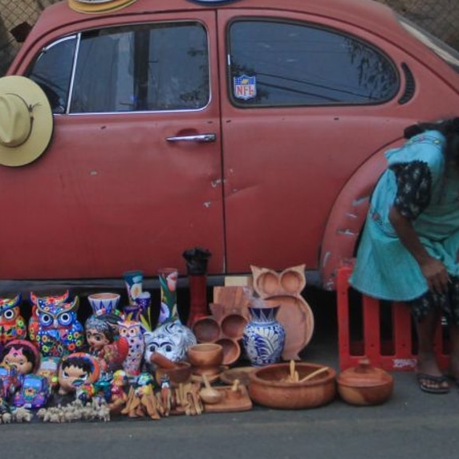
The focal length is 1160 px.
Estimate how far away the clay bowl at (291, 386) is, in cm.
517.6
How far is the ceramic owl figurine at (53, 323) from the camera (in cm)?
552.3
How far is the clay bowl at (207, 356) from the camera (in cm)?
542.2
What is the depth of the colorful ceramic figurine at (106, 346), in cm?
548.4
